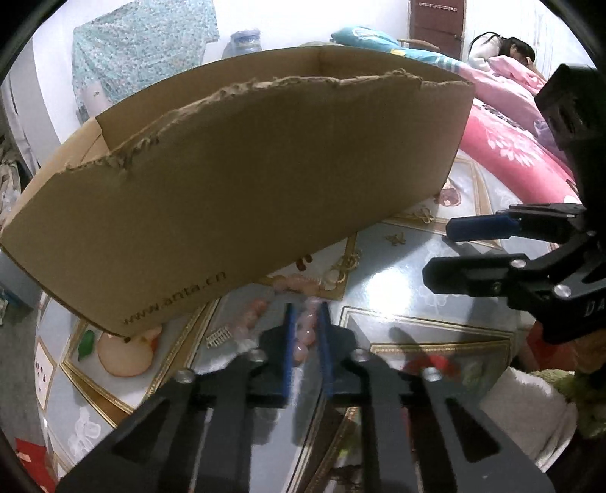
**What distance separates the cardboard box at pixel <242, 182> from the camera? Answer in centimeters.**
About 8.8 cm.

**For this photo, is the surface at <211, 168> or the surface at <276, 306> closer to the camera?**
The surface at <211, 168>.

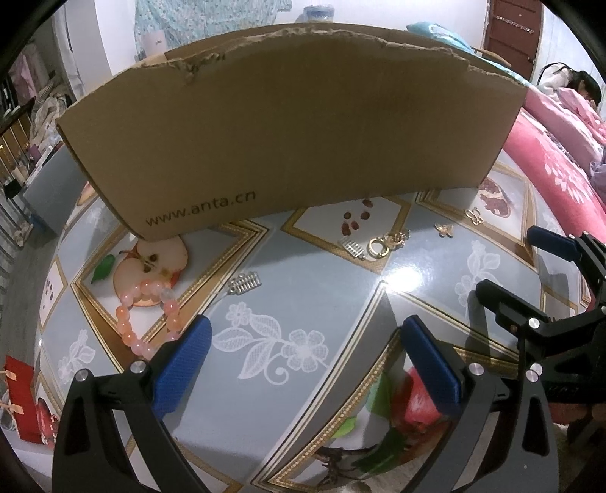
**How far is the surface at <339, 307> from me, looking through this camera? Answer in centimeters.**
About 11.9 cm.

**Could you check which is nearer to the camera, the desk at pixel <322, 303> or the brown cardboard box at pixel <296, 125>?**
The brown cardboard box.

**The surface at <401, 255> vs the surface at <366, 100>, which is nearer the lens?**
The surface at <366, 100>.

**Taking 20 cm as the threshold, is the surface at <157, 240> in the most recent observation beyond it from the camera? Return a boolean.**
False

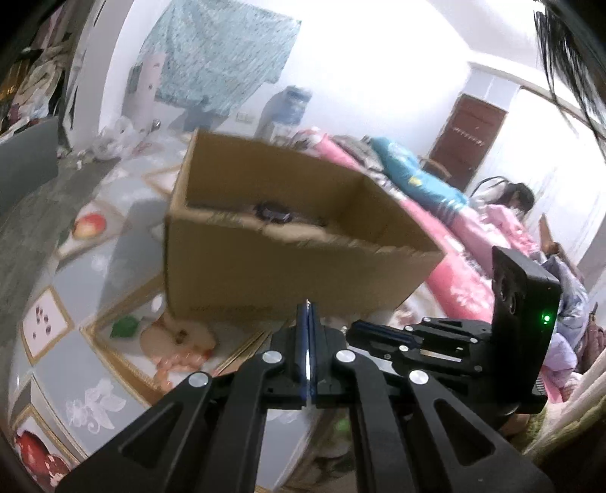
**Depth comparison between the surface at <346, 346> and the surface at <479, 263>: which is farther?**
The surface at <479, 263>.

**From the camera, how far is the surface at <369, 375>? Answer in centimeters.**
About 6.7 cm.

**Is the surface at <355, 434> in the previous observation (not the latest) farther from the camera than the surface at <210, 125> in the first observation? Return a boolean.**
True

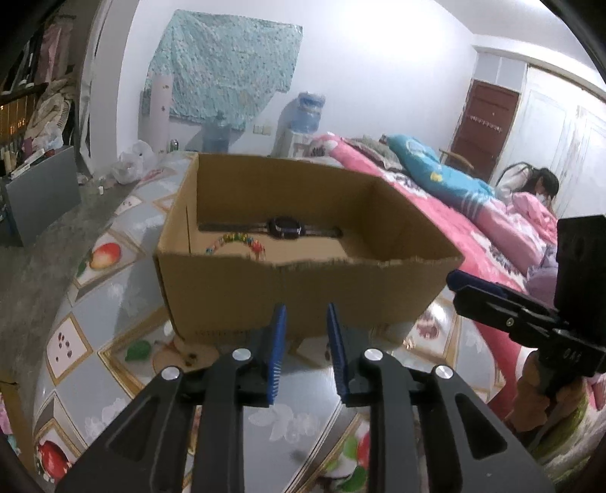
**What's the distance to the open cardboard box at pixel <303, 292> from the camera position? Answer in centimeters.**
About 17.5 cm.

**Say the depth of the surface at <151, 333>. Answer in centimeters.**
About 18.7 cm.

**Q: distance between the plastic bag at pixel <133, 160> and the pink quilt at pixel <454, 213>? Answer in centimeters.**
About 191.2 cm.

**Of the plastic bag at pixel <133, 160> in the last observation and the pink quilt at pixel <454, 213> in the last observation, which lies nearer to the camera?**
The pink quilt.

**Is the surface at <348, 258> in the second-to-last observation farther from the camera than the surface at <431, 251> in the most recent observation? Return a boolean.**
False

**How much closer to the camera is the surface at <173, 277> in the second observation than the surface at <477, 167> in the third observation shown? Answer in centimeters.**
194.5 cm.

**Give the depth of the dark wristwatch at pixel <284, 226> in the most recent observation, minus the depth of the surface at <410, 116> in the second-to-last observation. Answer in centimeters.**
-187.9 cm.

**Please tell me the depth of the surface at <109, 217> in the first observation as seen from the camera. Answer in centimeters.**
About 6.3 cm.

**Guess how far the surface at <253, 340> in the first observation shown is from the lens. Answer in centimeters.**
About 12.3 cm.

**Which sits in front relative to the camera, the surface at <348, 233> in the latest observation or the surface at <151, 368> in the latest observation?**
The surface at <151, 368> in the latest observation.

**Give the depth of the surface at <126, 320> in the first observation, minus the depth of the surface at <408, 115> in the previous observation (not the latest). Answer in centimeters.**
-210.4 cm.

